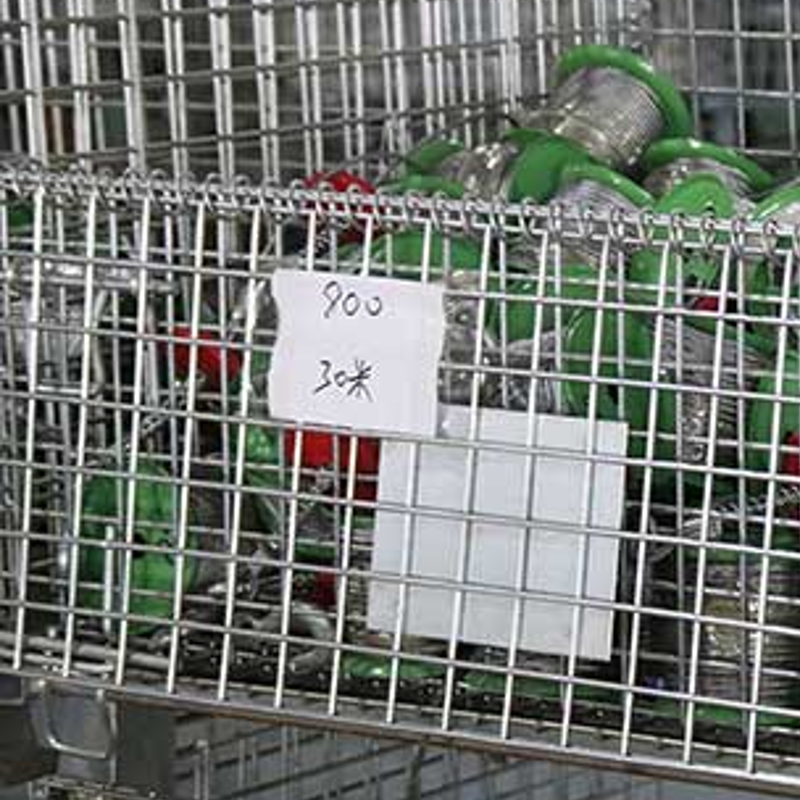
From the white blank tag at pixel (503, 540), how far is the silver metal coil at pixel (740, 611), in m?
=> 0.127 meters
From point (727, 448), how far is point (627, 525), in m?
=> 0.069 meters
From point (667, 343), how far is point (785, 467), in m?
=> 0.087 meters
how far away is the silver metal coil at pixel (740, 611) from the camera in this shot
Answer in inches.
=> 84.0 inches
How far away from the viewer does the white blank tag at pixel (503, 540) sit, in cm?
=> 216.0 centimeters
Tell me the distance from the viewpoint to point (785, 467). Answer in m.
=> 2.125 meters
